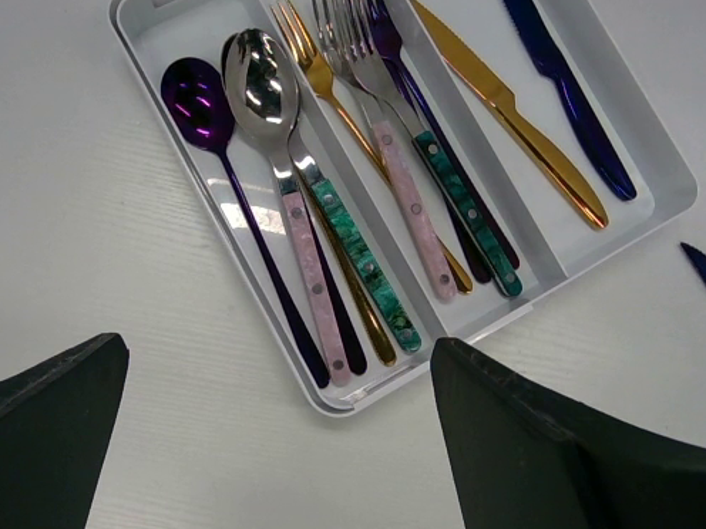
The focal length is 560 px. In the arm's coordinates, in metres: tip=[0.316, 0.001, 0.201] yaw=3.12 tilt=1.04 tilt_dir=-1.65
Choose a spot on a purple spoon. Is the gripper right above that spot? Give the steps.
Purple spoon: pixel (192, 91)
Spot straight below the gripper: (257, 360)
Error right in the picture ≈ -0.041 m
Error up in the picture ≈ 0.152 m
Picture right, in the arm's axes = (cos(yaw), sin(yaw)) = (cos(3.12), sin(3.12)) = (-1.000, 0.022)
Picture up, in the arm's axes = (-sin(yaw), cos(yaw)) = (-0.022, -1.000)
Move = error right * picture right + error up * picture up = -0.041 * (-1.000, 0.022) + 0.152 * (-0.022, -1.000) = (0.038, -0.153) m
Target = tip + move = (0.316, 0.001) + (0.038, -0.153) = (0.354, -0.152) m
Length of the move = sqrt(0.038^2 + (-0.153)^2) = 0.158 m
Lined up (within 0.02 m)? 0.158 >= 0.02, so no
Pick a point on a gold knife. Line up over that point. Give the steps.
Gold knife: pixel (457, 54)
Spot straight below the gripper: (257, 360)
Error right in the picture ≈ 0.125 m
Error up in the picture ≈ 0.198 m
Picture right, in the arm's axes = (cos(yaw), sin(yaw)) = (cos(3.12), sin(3.12)) = (-1.000, 0.022)
Picture up, in the arm's axes = (-sin(yaw), cos(yaw)) = (-0.022, -1.000)
Move = error right * picture right + error up * picture up = 0.125 * (-1.000, 0.022) + 0.198 * (-0.022, -1.000) = (-0.129, -0.195) m
Target = tip + move = (0.316, 0.001) + (-0.129, -0.195) = (0.187, -0.194) m
Length of the move = sqrt((-0.129)^2 + (-0.195)^2) = 0.234 m
Lined up before the move (within 0.02 m)? 0.234 >= 0.02, so no
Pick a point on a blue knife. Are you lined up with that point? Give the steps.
Blue knife: pixel (550, 61)
Spot straight below the gripper: (257, 360)
Error right in the picture ≈ 0.188 m
Error up in the picture ≈ 0.196 m
Picture right, in the arm's axes = (cos(yaw), sin(yaw)) = (cos(3.12), sin(3.12)) = (-1.000, 0.022)
Picture up, in the arm's axes = (-sin(yaw), cos(yaw)) = (-0.022, -1.000)
Move = error right * picture right + error up * picture up = 0.188 * (-1.000, 0.022) + 0.196 * (-0.022, -1.000) = (-0.192, -0.192) m
Target = tip + move = (0.316, 0.001) + (-0.192, -0.192) = (0.124, -0.191) m
Length of the move = sqrt((-0.192)^2 + (-0.192)^2) = 0.272 m
Lined up (within 0.02 m)? 0.272 >= 0.02, so no
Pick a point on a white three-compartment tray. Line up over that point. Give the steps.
White three-compartment tray: pixel (182, 12)
Spot straight below the gripper: (257, 360)
Error right in the picture ≈ -0.051 m
Error up in the picture ≈ 0.215 m
Picture right, in the arm's axes = (cos(yaw), sin(yaw)) = (cos(3.12), sin(3.12)) = (-1.000, 0.022)
Picture up, in the arm's axes = (-sin(yaw), cos(yaw)) = (-0.022, -1.000)
Move = error right * picture right + error up * picture up = -0.051 * (-1.000, 0.022) + 0.215 * (-0.022, -1.000) = (0.046, -0.216) m
Target = tip + move = (0.316, 0.001) + (0.046, -0.216) = (0.362, -0.215) m
Length of the move = sqrt(0.046^2 + (-0.216)^2) = 0.221 m
Lined up before the move (within 0.02 m)? 0.221 >= 0.02, so no
